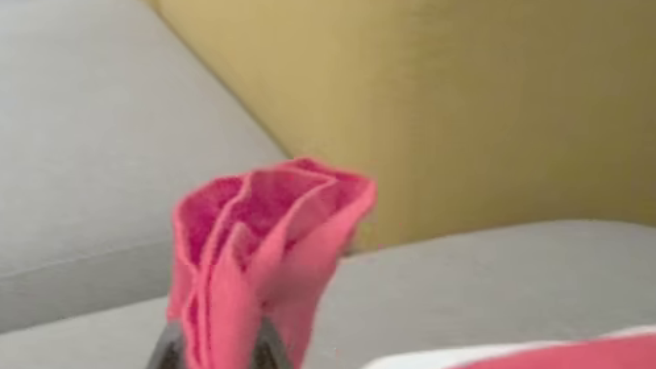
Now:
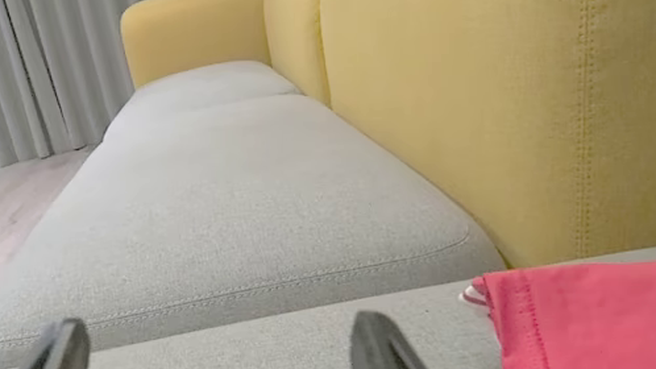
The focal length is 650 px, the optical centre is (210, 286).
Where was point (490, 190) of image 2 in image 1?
[318, 142]
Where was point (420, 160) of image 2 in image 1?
[248, 91]
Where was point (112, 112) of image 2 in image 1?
out of view
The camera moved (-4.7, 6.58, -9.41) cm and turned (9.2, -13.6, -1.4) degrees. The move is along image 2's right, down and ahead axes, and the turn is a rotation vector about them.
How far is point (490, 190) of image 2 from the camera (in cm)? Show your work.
Match in image 1: (318, 142)
Lens distortion: small
Without the rotation = (318, 142) rotated by (-9.2, 13.6, 1.4) degrees = (485, 248)
Disparity in y = 248 - 190 = 58 px
Pixels from centre = 248 - 286 = -38 px
Depth = (focal length * move down - pixels from centre * move ahead) / disparity = (650 * 6.58 - (-38) * (-9.41)) / 58 = (4277 - 357.58) / 58 = 3919.42 / 58 = 67.6 cm
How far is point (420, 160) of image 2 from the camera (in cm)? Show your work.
Match in image 1: (248, 91)
Lens distortion: small
Without the rotation = (248, 91) rotated by (-9.2, 13.6, 1.4) degrees = (408, 198)
Disparity in y = 198 - 160 = 38 px
Pixels from centre = 198 - 286 = -88 px
Depth = (focal length * move down - pixels from centre * move ahead) / disparity = (650 * 6.58 - (-88) * (-9.41)) / 38 = (4277 - 828.08) / 38 = 3448.92 / 38 = 90.8 cm
